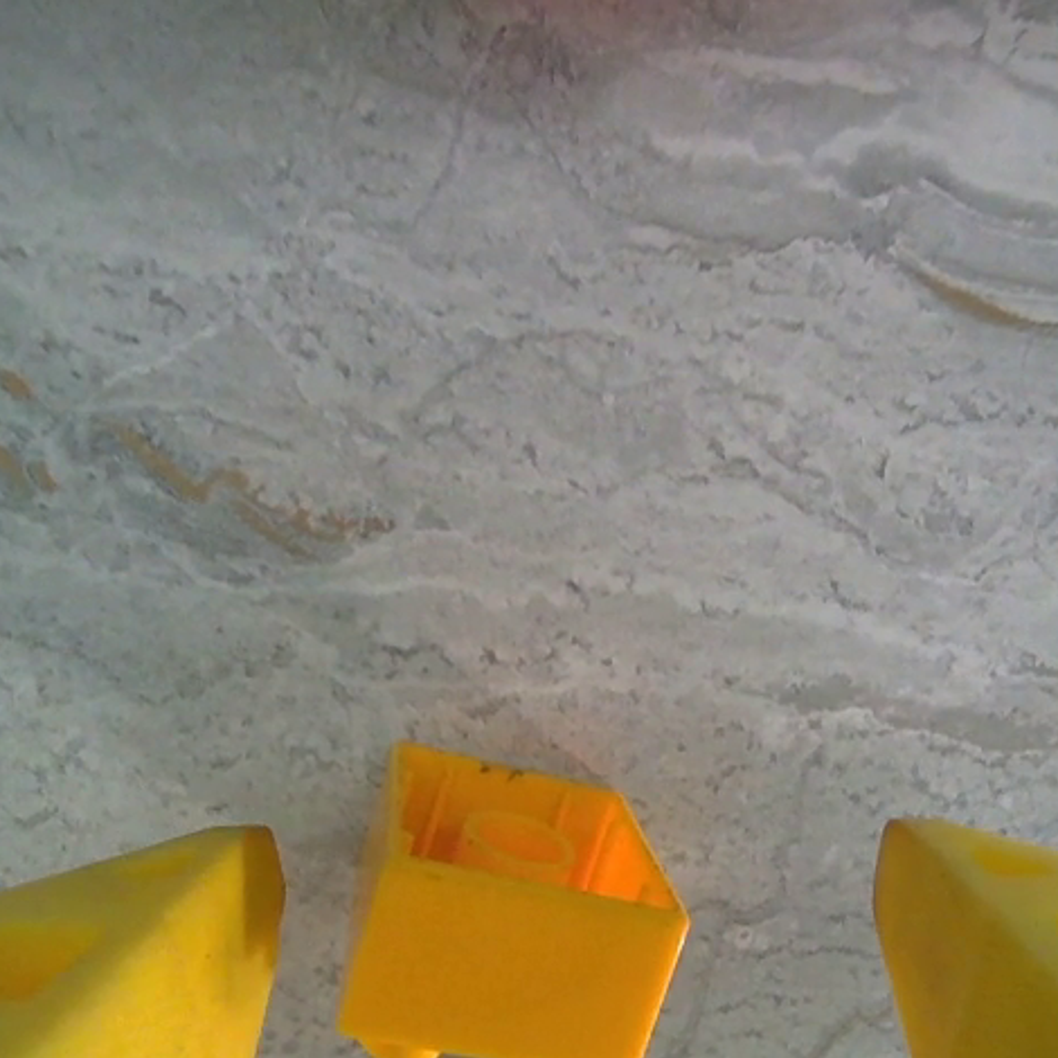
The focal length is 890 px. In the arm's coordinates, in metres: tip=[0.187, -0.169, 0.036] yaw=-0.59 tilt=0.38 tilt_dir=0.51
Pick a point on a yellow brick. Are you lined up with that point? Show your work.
Yellow brick: at (509, 924)
Spot straight below the gripper: (574, 873)
Offset right in the image ≈ -0.007 m
Offset up in the image ≈ -0.001 m
Image right, in the arm's axes = (cos(yaw), sin(yaw)) = (cos(-0.59), sin(-0.59)) = (0.831, -0.556)
Image up, in the arm's axes = (-sin(yaw), cos(yaw)) = (0.556, 0.831)
Move = offset right × image right + offset up × image up = -0.007 × (0.831, -0.556) + (-0.001) × (0.556, 0.831) = (-0.006, 0.003) m
Goal = tip + move = (0.187, -0.169) + (-0.006, 0.003) = (0.181, -0.166) m
Length of the move = √((-0.006)² + 0.003²) = 0.007 m
Lined up (within 0.02 m)? 0.007 < 0.02, so yes
